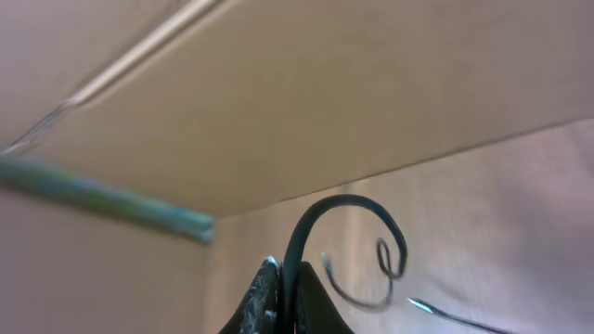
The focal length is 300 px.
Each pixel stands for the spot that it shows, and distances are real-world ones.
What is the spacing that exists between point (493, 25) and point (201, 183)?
50.9 cm

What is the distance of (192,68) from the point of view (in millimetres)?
325

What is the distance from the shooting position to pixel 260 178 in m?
0.578

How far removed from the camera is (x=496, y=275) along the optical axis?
0.422 meters

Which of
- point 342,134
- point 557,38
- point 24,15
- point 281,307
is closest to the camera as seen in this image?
point 281,307

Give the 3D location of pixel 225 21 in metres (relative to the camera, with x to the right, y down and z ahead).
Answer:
(-0.063, -0.131, 0.274)

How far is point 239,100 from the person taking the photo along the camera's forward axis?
1.223 feet

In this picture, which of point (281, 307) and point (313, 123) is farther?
point (313, 123)

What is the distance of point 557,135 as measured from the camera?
0.440m

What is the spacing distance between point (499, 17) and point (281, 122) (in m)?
0.262

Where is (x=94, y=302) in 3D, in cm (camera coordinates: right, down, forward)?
(-35.1, 24.1, 52.2)

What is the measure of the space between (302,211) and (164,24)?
0.458m

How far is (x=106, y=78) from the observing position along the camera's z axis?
0.339m

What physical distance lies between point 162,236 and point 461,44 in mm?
655

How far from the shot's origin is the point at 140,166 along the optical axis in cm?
52.5

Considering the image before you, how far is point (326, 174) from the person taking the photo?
0.571m

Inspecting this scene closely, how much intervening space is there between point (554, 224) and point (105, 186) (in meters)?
0.755

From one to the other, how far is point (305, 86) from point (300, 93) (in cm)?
1.3

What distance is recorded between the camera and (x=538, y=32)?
11.58 inches

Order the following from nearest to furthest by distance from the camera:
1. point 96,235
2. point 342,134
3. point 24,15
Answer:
point 24,15
point 342,134
point 96,235

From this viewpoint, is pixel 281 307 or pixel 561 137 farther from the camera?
pixel 561 137

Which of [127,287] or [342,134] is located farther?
[127,287]

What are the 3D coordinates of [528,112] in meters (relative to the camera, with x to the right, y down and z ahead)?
(0.325, -0.073, 0.414)
